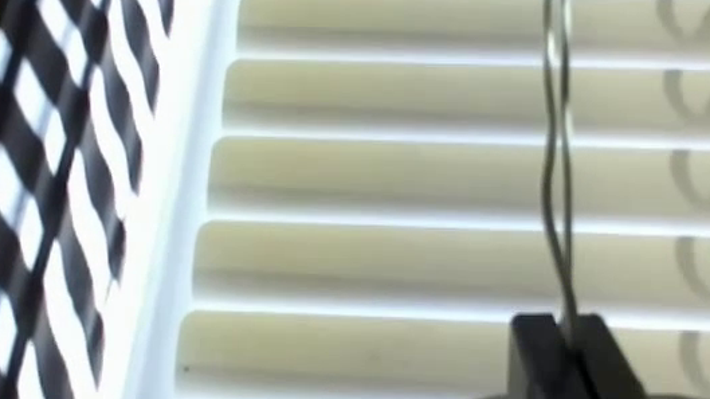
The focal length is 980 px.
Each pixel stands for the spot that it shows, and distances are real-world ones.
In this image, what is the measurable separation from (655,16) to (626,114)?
1.14 inches

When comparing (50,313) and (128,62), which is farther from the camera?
(128,62)

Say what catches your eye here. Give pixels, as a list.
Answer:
- cord (556, 24)

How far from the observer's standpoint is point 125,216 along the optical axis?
0.214 metres

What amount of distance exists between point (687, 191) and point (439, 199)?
0.055 m

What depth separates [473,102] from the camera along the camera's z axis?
234 millimetres

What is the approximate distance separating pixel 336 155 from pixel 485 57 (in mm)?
44

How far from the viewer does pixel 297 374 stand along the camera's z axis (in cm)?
20.6

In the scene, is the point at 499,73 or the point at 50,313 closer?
the point at 50,313

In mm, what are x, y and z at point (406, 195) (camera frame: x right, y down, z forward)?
(12, -1, 224)

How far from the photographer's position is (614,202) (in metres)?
0.216

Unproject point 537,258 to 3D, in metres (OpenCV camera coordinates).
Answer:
(0.040, 0.013, 0.212)

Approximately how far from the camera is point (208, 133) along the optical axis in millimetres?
238

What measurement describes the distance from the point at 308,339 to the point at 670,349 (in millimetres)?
75

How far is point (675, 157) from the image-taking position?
0.219 meters

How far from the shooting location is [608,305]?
20.4 centimetres

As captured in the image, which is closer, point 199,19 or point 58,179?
point 58,179

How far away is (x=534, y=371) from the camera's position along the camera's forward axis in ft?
0.469
